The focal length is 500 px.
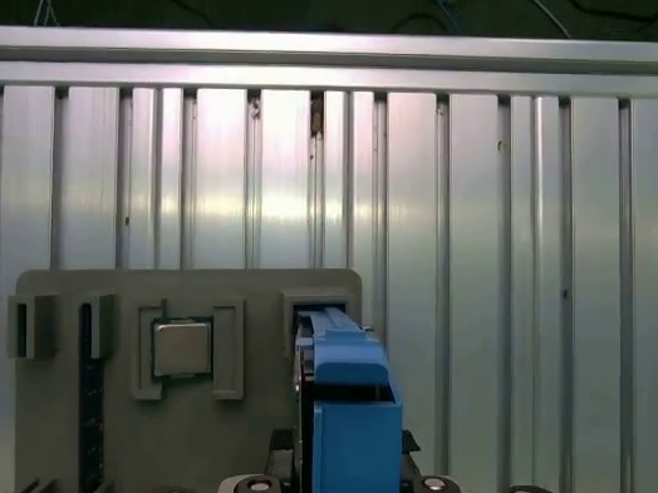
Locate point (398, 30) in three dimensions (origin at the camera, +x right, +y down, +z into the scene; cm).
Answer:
(16.7, -52.0, 121.9)

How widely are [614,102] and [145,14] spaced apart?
1144 millimetres

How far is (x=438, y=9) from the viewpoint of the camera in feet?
4.03

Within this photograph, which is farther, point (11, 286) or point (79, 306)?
point (11, 286)

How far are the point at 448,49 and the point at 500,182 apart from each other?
91 mm

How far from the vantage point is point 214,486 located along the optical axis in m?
0.29

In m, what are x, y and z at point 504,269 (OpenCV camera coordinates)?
(0.112, 0.015, 0.323)

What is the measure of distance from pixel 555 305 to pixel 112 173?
29.2 cm

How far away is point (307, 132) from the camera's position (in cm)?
31.7

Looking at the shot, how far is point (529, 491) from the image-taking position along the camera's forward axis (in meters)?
0.11

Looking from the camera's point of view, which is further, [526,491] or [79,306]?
[79,306]

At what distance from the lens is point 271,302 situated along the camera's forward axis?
0.30 m

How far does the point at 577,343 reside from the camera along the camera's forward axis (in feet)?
1.06

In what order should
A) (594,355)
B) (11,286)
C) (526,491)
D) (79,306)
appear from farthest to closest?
1. (594,355)
2. (11,286)
3. (79,306)
4. (526,491)

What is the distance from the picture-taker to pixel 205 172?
1.017 ft

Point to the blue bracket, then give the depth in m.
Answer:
[348, 430], 0.114 m

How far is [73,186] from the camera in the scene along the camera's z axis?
11.92 inches

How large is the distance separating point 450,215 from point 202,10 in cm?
108.9
